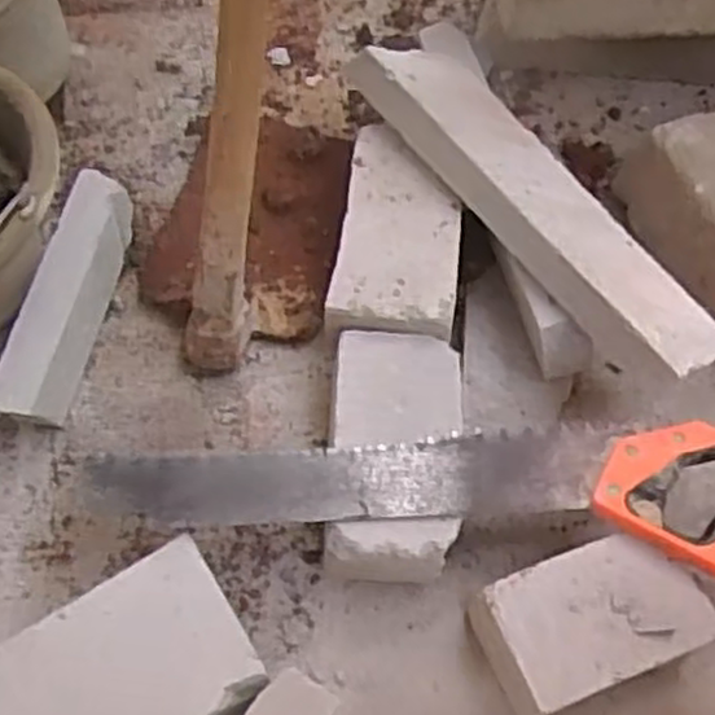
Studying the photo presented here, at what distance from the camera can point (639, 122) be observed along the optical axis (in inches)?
39.45

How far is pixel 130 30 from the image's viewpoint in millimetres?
1041

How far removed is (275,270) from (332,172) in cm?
12.2

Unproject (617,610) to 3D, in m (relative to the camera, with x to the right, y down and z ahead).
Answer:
(0.191, 0.187, 0.713)

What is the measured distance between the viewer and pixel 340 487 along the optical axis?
72.6 cm

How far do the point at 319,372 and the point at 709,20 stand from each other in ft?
1.668

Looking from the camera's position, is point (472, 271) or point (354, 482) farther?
point (472, 271)

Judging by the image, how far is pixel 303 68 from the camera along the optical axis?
40.26 inches

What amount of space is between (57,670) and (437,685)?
0.291 metres

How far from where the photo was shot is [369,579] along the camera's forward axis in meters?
0.784

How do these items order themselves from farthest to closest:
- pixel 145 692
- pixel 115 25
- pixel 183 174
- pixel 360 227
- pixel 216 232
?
pixel 115 25, pixel 183 174, pixel 360 227, pixel 216 232, pixel 145 692

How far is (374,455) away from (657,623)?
0.789 ft

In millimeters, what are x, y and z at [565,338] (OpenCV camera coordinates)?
(172, -16, 797)

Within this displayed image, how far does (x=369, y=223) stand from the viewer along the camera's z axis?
2.691ft

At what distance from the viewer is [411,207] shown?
825 mm

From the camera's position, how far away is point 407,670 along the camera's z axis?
754 millimetres

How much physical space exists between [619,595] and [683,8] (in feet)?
1.805

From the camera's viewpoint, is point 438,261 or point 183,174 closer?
point 438,261

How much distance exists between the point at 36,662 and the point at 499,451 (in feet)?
1.252

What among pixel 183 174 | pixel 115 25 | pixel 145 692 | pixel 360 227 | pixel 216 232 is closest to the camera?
pixel 145 692

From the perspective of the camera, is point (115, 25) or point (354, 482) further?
point (115, 25)

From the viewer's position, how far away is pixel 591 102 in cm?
101.3

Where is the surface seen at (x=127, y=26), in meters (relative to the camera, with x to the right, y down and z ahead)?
(-0.259, -0.373, 1.044)
